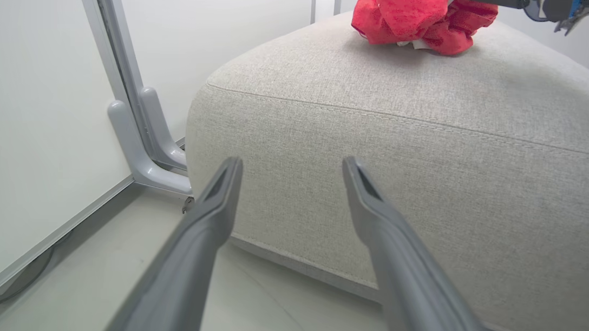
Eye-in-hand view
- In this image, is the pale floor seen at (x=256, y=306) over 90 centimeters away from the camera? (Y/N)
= N.
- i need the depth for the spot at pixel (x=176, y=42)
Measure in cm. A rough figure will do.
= 59
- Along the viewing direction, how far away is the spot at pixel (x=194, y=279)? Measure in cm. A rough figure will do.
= 7
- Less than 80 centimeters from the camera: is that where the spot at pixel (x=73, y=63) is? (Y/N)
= Y.
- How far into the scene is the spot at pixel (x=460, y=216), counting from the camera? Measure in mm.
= 234
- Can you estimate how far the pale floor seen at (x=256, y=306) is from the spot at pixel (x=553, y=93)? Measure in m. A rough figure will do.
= 0.47
